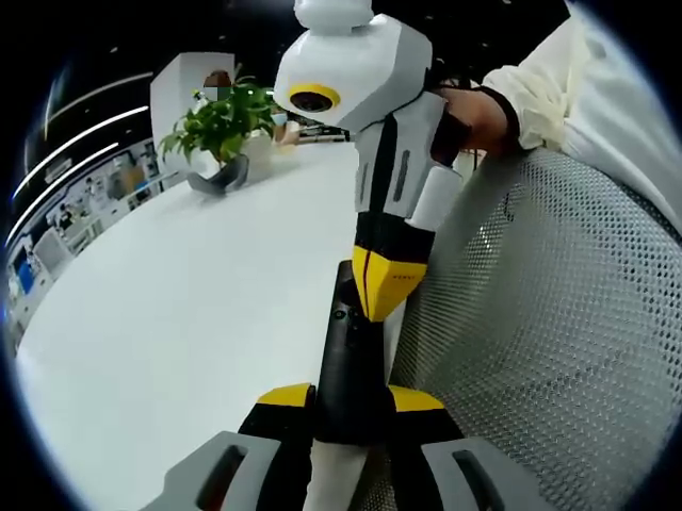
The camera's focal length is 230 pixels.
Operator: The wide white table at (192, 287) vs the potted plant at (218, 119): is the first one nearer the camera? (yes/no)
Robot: Yes.
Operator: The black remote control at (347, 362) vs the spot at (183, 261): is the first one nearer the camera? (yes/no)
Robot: Yes.
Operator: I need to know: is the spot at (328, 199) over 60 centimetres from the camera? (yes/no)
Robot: No.
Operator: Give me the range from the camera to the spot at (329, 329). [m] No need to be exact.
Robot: 0.14 metres.
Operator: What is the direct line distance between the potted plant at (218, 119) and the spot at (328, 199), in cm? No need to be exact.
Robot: 42 centimetres.
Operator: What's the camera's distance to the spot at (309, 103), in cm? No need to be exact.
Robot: 9 centimetres.
